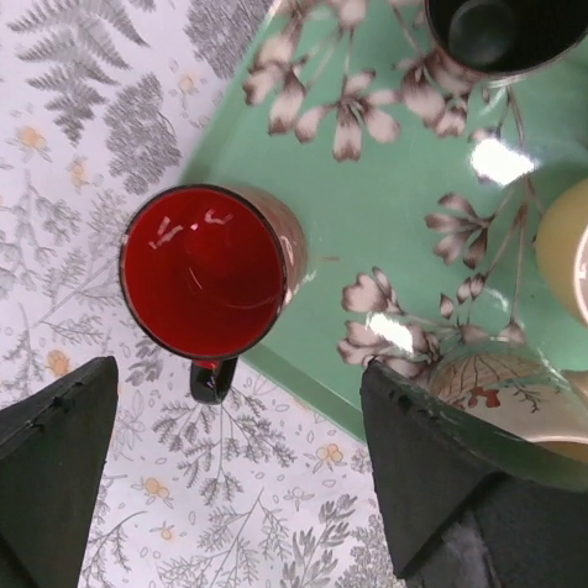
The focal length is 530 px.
fingertip plane to the green tray at column 547, row 126 = 174 mm
the green tray at column 547, row 126 L/R of the fingertips = right
left or right from the jaws to the mug at column 213, row 246 = left
forward distance from the gripper tips along the approach axis to the mug at column 213, row 246 = 162 mm
